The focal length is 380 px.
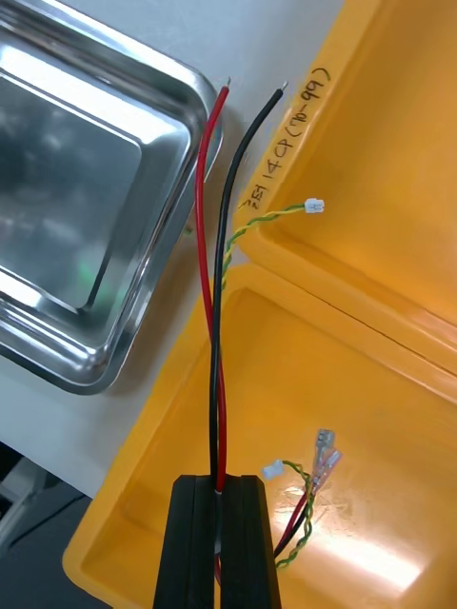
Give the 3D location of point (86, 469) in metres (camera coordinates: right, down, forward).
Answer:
(-0.130, 0.161, 0.362)

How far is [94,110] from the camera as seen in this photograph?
0.277 meters

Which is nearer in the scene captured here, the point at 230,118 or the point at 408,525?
the point at 230,118

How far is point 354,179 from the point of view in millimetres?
257

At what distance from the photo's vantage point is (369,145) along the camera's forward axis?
25.0cm

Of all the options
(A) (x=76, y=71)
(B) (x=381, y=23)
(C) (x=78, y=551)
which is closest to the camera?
(B) (x=381, y=23)

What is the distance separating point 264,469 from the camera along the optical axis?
1.045 feet

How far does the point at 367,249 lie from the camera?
0.874ft

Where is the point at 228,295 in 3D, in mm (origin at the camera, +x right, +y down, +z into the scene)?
(5, -5, 225)

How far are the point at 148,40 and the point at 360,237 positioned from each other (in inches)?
8.03

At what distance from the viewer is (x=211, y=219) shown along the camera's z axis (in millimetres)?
283

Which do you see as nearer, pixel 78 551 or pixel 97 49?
pixel 97 49

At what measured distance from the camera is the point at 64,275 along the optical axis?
31.5 cm

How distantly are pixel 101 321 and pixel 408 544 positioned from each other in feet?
1.056

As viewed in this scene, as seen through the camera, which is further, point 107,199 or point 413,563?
point 413,563

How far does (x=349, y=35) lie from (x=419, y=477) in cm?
31.0

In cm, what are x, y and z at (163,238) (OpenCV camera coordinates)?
(-4.0, -4.6, 26.4)

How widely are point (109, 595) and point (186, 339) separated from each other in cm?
23.7

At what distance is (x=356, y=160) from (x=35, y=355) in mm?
288

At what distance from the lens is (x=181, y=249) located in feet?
0.956

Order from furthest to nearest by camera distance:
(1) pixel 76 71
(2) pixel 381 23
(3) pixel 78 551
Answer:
1. (3) pixel 78 551
2. (1) pixel 76 71
3. (2) pixel 381 23

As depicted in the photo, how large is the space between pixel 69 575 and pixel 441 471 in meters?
0.312

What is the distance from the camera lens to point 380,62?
9.38 inches
